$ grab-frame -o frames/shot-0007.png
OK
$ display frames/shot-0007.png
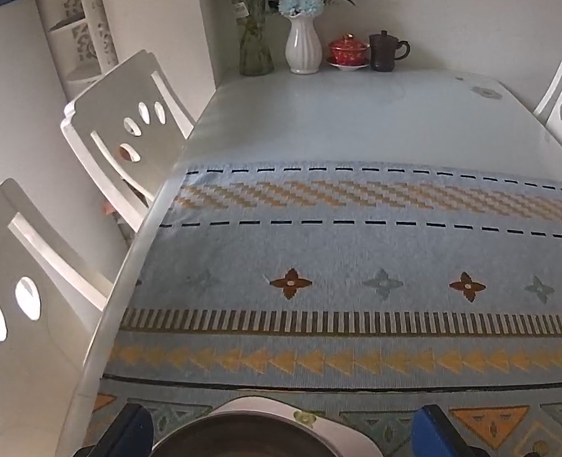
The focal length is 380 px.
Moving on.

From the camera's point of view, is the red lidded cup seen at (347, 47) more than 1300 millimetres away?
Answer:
No
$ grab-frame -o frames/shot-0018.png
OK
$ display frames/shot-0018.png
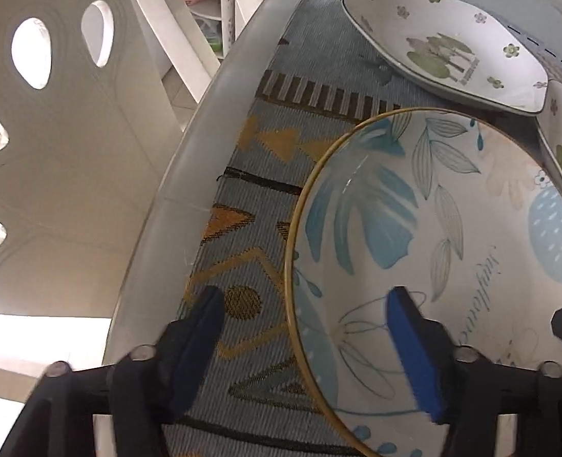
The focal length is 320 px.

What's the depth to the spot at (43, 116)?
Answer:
156 millimetres
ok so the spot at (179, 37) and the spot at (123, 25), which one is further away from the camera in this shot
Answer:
The spot at (179, 37)
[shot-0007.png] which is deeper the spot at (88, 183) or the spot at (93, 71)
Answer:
The spot at (88, 183)
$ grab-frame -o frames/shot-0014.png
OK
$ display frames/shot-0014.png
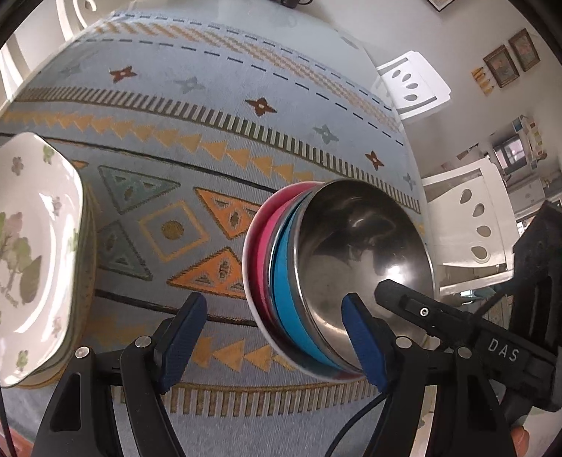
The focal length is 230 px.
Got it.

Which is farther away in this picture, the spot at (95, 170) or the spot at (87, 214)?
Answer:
The spot at (95, 170)
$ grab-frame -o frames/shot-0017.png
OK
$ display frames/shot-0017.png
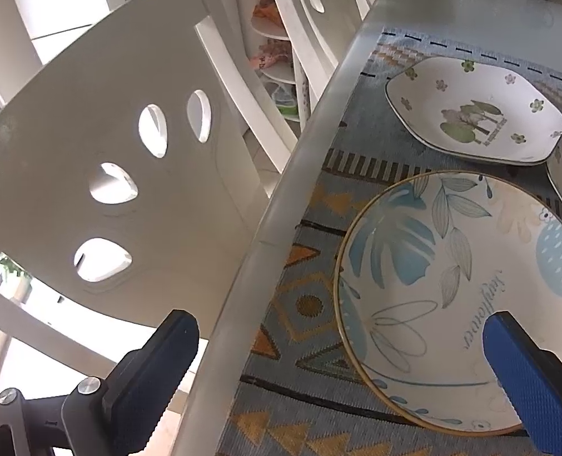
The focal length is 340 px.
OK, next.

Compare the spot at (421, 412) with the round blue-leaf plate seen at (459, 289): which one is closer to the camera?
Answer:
The spot at (421, 412)
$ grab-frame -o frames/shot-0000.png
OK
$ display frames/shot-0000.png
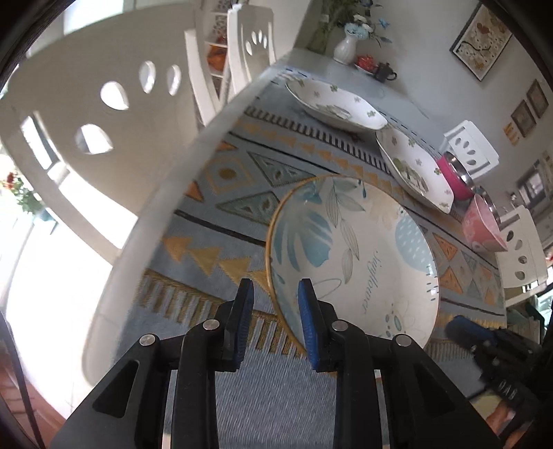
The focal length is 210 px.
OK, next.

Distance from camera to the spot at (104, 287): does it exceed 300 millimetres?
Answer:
No
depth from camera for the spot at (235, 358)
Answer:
63 millimetres
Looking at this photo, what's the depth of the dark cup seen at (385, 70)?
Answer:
687 millimetres
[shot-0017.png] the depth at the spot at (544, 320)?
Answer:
189 millimetres
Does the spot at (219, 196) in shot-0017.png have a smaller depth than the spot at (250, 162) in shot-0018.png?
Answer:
No
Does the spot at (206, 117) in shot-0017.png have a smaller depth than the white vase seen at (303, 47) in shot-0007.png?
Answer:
Yes
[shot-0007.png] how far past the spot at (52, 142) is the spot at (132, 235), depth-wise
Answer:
422 millimetres
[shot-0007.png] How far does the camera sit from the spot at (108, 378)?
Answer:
332 millimetres
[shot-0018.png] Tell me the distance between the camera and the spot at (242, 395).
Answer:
129 millimetres
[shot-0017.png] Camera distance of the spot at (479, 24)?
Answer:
452 millimetres
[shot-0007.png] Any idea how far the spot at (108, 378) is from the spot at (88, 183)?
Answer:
1094 millimetres
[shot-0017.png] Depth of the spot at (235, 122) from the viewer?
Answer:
374 millimetres
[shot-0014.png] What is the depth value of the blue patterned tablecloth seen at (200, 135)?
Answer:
216 millimetres
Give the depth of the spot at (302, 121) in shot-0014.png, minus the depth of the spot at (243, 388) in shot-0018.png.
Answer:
164 millimetres
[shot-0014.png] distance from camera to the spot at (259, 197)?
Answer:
222 millimetres
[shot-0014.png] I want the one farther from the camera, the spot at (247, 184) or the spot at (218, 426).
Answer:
The spot at (247, 184)
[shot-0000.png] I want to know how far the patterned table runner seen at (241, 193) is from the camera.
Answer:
205 millimetres
